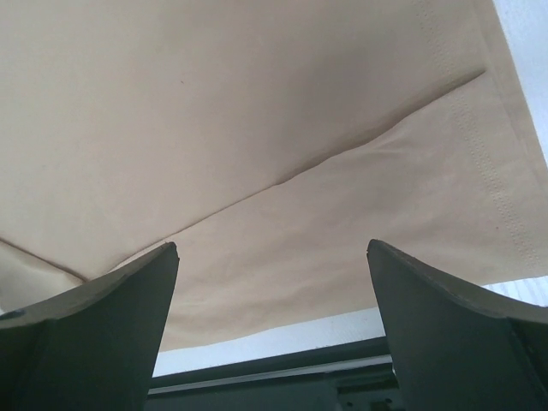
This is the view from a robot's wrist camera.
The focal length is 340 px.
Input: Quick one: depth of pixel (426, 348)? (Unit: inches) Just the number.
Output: 3.7
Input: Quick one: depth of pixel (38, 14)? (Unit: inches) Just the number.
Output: 10.0
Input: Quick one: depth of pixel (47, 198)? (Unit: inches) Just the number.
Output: 13.1
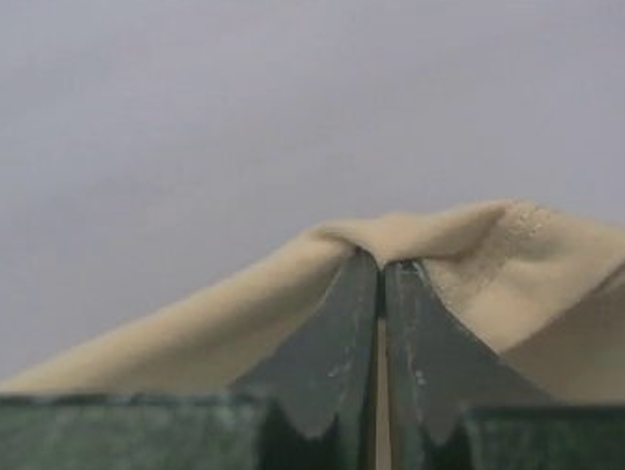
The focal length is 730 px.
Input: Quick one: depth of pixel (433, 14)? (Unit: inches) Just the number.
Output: 31.6
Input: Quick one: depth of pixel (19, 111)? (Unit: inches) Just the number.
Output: 34.2
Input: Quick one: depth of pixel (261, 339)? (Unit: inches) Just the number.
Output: 6.4
